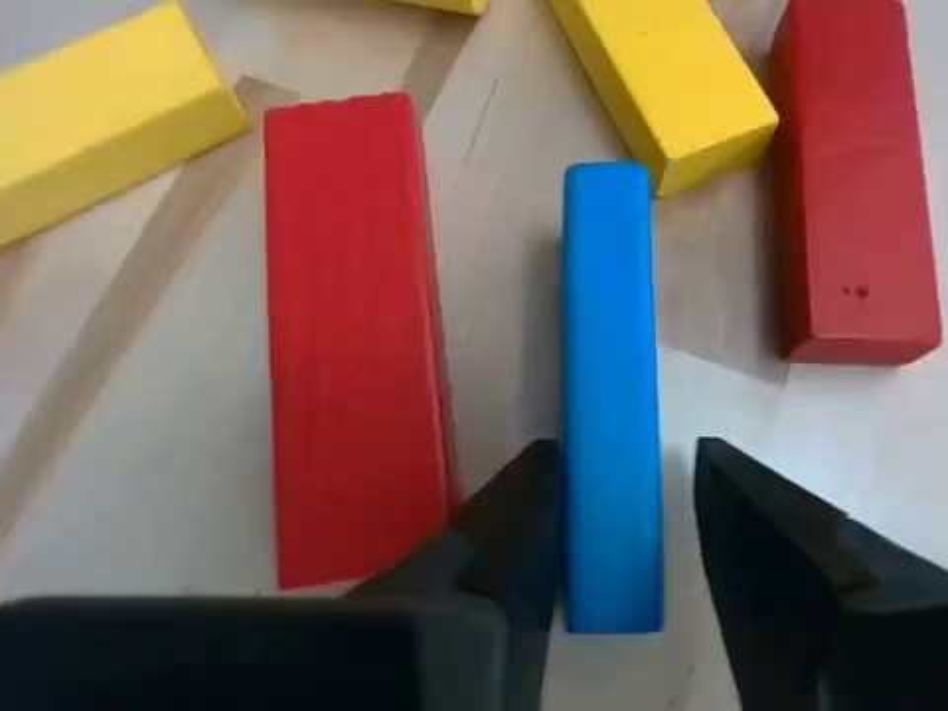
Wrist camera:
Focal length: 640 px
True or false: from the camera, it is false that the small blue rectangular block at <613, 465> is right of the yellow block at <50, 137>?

false

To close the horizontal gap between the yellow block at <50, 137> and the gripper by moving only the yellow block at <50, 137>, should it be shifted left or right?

right

